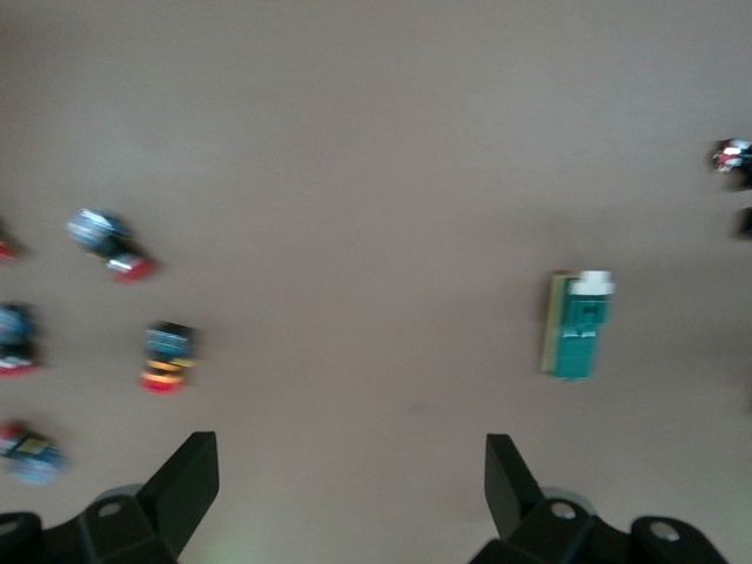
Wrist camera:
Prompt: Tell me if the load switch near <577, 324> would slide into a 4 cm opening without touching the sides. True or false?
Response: false

